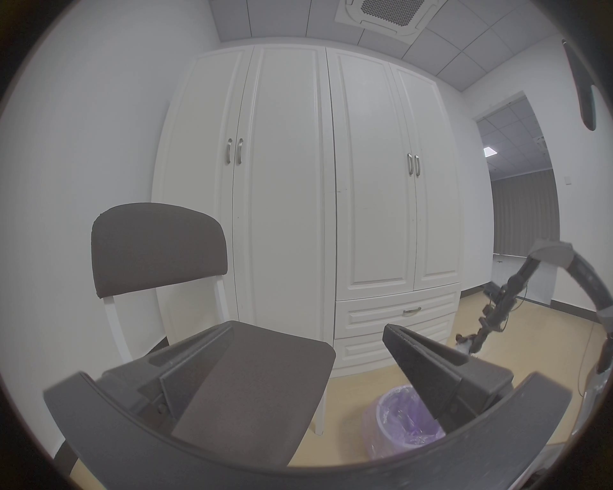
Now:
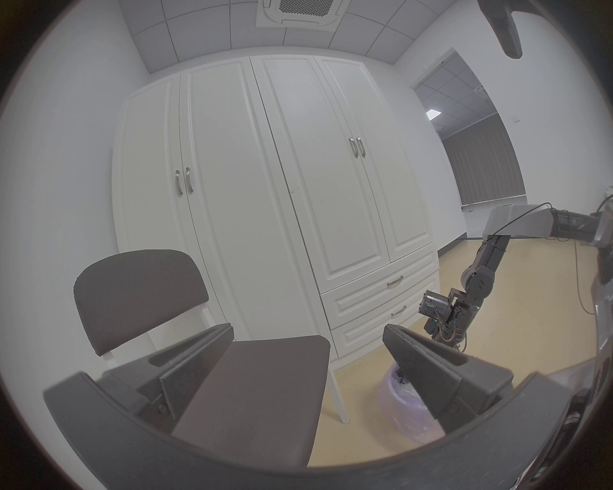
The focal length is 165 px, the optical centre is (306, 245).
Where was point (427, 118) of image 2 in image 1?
[483, 155]
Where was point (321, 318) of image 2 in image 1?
[329, 325]
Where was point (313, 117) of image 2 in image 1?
[377, 123]
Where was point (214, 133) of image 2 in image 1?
[276, 112]
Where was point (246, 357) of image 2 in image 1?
[248, 342]
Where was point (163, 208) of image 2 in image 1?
[207, 172]
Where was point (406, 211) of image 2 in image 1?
[443, 243]
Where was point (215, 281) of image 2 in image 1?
[238, 257]
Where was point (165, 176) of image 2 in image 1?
[217, 141]
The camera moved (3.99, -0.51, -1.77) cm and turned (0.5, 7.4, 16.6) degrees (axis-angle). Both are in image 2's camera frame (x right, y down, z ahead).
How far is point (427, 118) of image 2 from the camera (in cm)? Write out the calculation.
Match in image 1: (483, 155)
Lens distortion: too large to triangulate
Depth ~ 168.0 cm
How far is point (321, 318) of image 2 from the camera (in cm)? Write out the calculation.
Match in image 1: (329, 325)
Lens distortion: small
Corrected for the turn = (329, 325) rotated by (-0.5, -7.4, -16.6) degrees = (330, 319)
Disparity in x = 330 - 321 = 9 px, too small to triangulate
Depth ~ 69.1 cm
